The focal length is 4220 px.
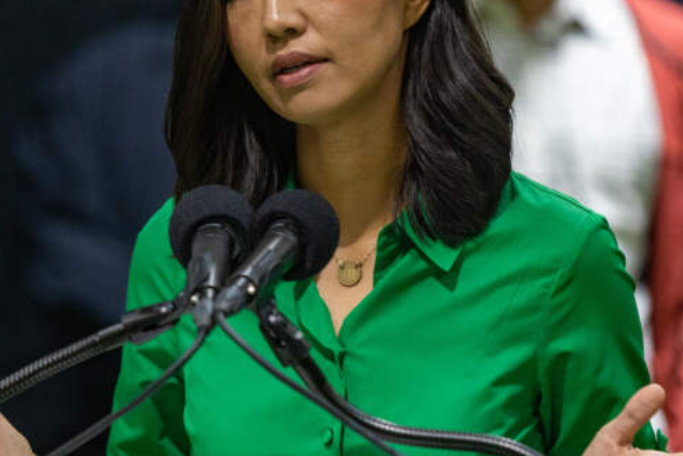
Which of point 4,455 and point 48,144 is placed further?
point 48,144

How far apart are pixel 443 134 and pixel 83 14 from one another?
4.93 metres

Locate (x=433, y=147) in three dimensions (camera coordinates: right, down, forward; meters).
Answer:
(0.09, -0.08, 4.25)

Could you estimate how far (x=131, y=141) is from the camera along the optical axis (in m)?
7.72

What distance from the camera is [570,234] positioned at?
419 cm

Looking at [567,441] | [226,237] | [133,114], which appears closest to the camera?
[226,237]

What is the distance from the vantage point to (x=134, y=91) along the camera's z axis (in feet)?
25.6

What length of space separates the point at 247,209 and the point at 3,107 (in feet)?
18.7

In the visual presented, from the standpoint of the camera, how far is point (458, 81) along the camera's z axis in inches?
169

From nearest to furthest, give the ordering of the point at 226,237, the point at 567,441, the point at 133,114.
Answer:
the point at 226,237, the point at 567,441, the point at 133,114

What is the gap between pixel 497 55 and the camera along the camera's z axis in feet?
24.2

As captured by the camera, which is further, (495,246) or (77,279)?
(77,279)

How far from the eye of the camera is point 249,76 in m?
4.23

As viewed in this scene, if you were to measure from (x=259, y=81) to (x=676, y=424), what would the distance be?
124 inches

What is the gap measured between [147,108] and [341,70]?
358cm

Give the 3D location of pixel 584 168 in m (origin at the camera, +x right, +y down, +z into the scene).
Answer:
(0.41, -0.10, 7.11)

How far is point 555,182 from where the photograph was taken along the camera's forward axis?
23.3ft

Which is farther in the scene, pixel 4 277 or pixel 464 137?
pixel 4 277

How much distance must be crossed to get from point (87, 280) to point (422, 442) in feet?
14.6

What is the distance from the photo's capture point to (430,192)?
4.23 metres

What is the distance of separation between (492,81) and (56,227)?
370 cm

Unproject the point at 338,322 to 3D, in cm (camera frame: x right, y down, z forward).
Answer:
(0, 9, 424)

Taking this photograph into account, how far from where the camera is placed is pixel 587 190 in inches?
280
